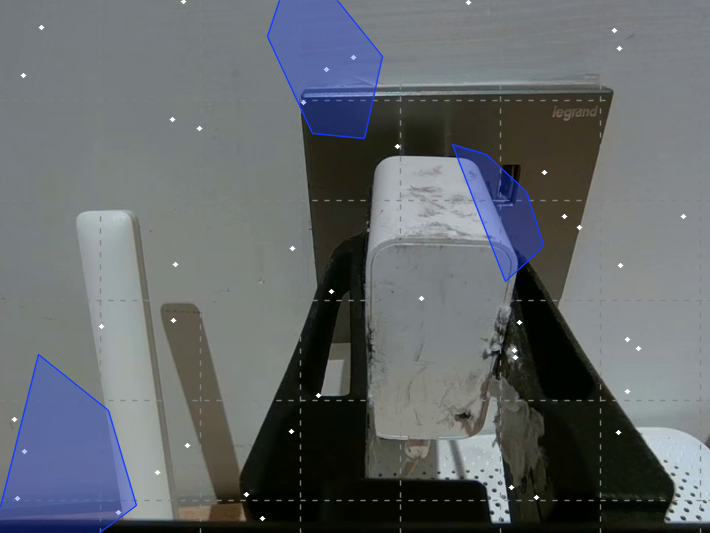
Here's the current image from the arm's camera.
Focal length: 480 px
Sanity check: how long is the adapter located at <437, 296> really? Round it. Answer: about 0.07m
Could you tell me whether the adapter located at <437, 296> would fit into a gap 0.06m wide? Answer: yes
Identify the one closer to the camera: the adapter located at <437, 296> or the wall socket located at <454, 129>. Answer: the adapter
